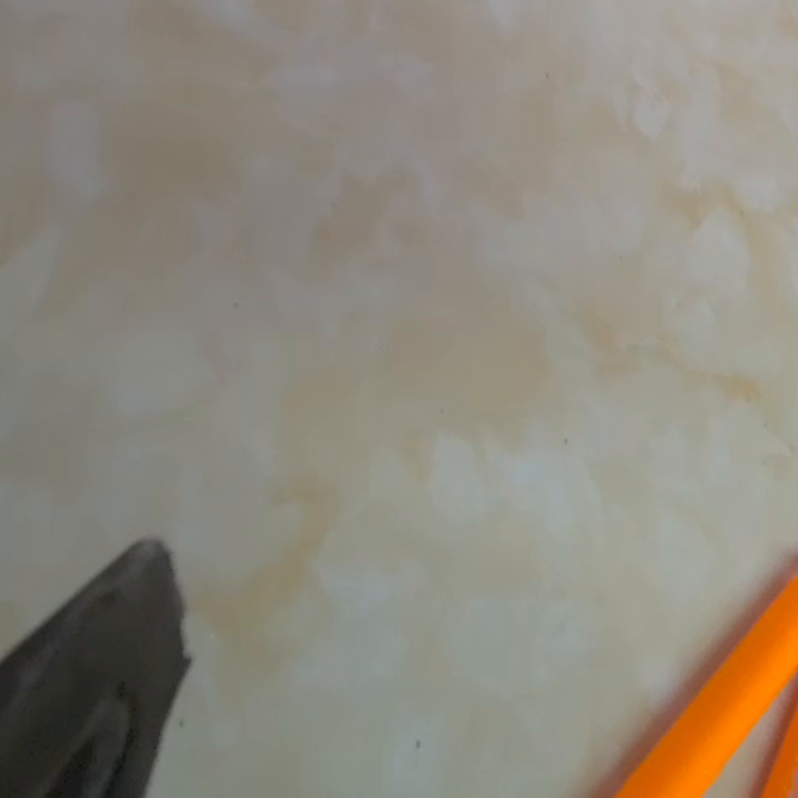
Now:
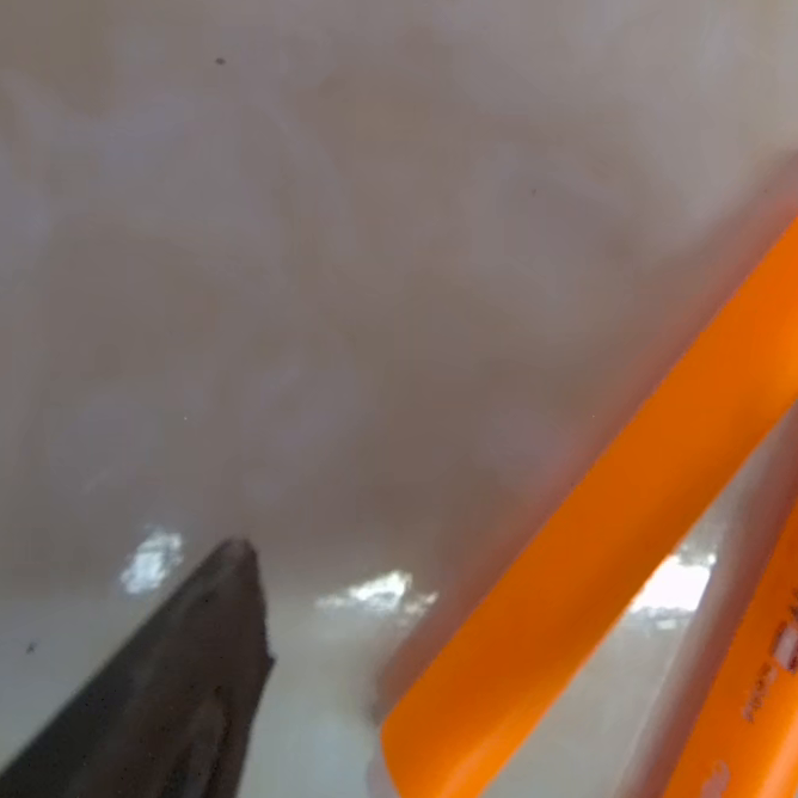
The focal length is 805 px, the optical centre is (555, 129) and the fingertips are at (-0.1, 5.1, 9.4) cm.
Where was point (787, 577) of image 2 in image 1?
[782, 779]
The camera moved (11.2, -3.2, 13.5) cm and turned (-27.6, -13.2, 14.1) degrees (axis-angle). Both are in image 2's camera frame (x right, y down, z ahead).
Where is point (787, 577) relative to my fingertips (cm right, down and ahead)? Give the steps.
In image 1: (782, 779)
Lens distortion: small, but non-square pixels can throw off triangulation
Depth by eye ≈ 11.7 cm
Right of the camera ≈ 3.4 cm
Down from the camera ≈ 6.1 cm
Offset = (right, down, depth) - fingertips = (3.4, 6.1, 11.7) - (-0.1, 5.1, 9.4) = (3.5, 1.0, 2.3) cm
Between the fingers? no
